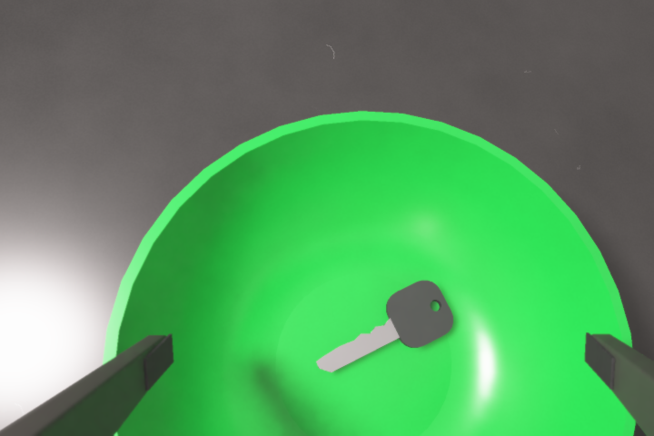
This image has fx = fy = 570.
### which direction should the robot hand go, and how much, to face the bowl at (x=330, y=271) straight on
Left by 0.7 inches; up by 0.3 inches

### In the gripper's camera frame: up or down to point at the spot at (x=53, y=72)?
Up

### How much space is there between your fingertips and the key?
1.8 inches

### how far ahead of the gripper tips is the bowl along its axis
2.1 inches

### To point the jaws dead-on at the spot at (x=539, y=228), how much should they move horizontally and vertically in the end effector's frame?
Right by 2.0 inches; up by 1.0 inches

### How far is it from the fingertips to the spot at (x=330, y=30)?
5.5 inches

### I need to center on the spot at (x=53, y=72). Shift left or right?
Left

